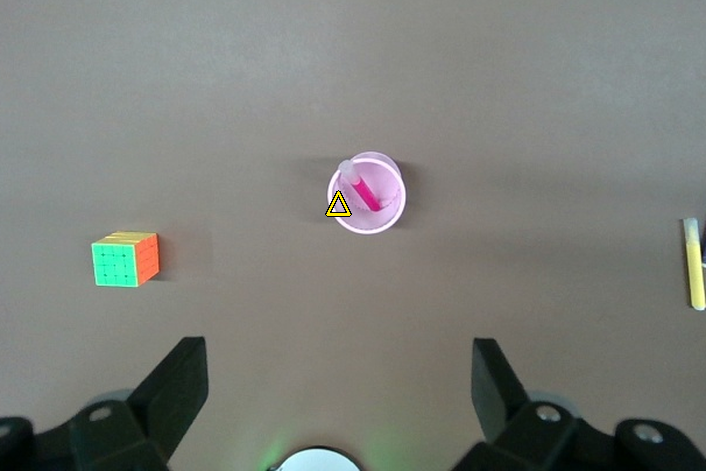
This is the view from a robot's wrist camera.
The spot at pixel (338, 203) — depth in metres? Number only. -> 0.557
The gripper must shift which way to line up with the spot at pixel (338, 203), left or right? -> left
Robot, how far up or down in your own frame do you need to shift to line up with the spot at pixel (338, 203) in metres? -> 0.019 up
